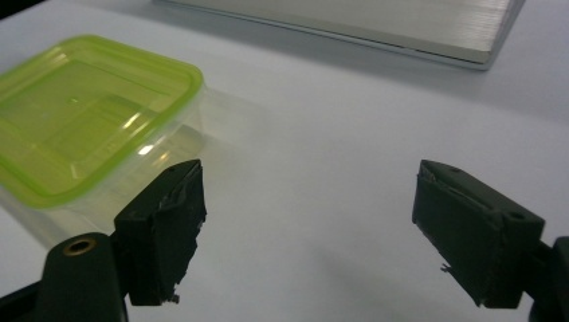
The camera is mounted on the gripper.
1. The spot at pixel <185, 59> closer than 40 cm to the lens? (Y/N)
Y
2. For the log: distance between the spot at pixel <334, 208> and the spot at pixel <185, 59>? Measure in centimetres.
21.2
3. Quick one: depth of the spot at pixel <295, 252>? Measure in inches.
6.0
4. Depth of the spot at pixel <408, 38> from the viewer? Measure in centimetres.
23.8
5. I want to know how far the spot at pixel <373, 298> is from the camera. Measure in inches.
5.3
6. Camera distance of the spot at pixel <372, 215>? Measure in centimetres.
16.1
